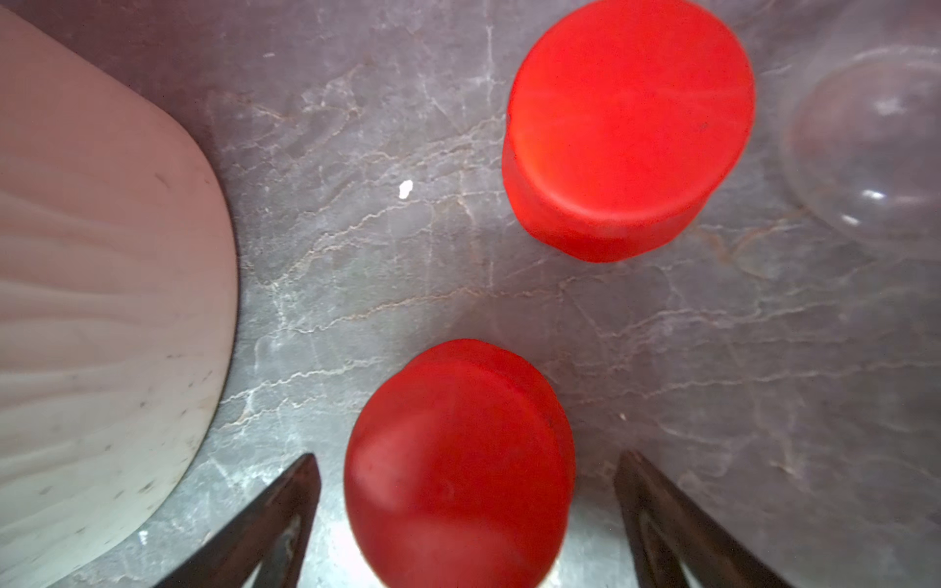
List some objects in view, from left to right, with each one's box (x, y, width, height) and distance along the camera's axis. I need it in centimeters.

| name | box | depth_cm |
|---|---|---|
| red cylinder | [344, 340, 231, 248] | 8.6 |
| red cylinder | [502, 0, 253, 262] | 8.9 |

